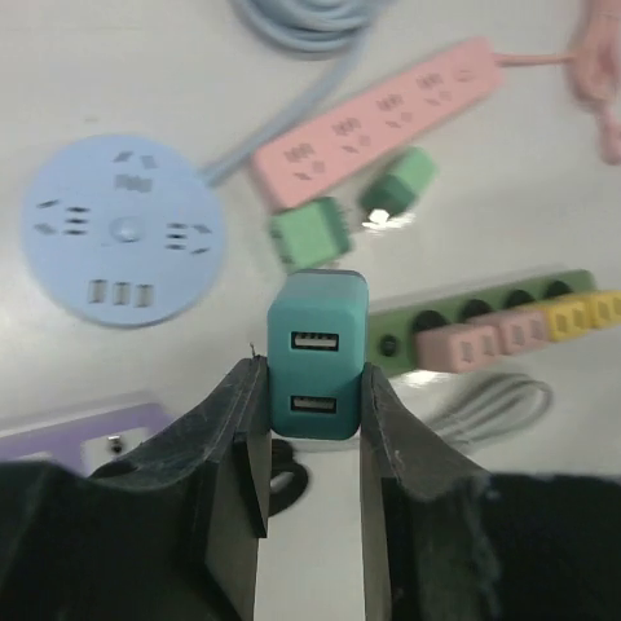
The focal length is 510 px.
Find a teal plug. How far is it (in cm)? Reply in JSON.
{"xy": [318, 316], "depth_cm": 13.0}
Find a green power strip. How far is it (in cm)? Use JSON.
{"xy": [390, 349], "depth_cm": 34.9}
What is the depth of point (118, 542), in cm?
5.0
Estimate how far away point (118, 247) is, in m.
0.280
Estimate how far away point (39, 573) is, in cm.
3.7
